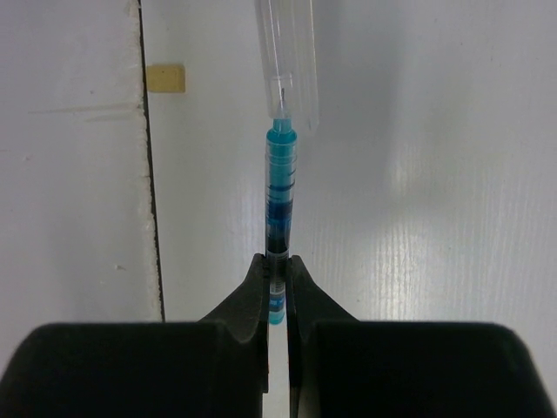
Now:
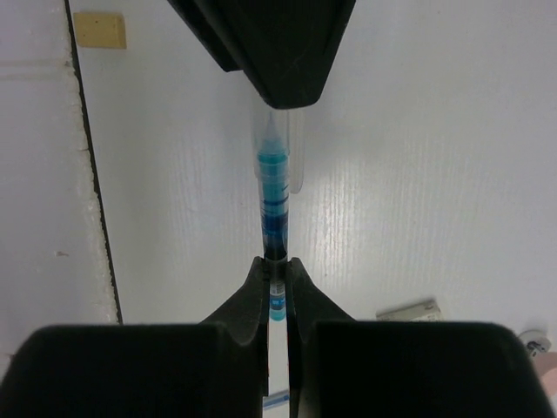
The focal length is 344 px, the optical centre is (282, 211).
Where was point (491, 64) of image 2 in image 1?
[519, 89]
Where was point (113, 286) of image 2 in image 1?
[160, 300]
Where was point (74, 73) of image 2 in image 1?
[143, 113]
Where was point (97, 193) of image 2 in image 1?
[154, 214]
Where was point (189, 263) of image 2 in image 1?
[227, 282]
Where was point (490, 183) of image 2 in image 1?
[530, 209]
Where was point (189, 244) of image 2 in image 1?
[228, 263]
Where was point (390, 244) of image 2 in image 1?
[423, 271]
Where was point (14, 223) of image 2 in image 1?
[87, 239]
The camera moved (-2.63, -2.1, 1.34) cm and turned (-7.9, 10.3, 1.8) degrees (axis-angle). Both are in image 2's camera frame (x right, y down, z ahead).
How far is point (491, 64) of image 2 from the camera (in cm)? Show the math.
Match in image 1: (519, 89)
Lens distortion: small
With the camera's turn undone = (519, 89) rotated by (7.9, -10.3, -1.8) degrees = (443, 42)
Parallax in x = 443 - 491 = -48 px
Pixels from centre = 443 - 282 = 161 px
Depth = (focal length × move right - pixels from centre × move ahead) / parallax = (344 × (-2.63) - 161 × 1.34) / (-48) = (-904.72 - 215.74) / (-48) = -1120.46 / (-48) = 23.3 cm
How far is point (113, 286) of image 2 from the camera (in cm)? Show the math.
Match in image 1: (160, 300)
Lens distortion: small
With the camera's turn undone = (160, 300) rotated by (7.9, -10.3, -1.8) degrees = (92, 261)
Parallax in y = 261 - 286 = -25 px
Pixels from centre = 261 - 211 = 50 px
Depth = (focal length × move down - pixels from centre × move ahead) / parallax = (344 × (-2.1) - 50 × 1.34) / (-25) = (-722.4 - 67) / (-25) = -789.4 / (-25) = 31.6 cm
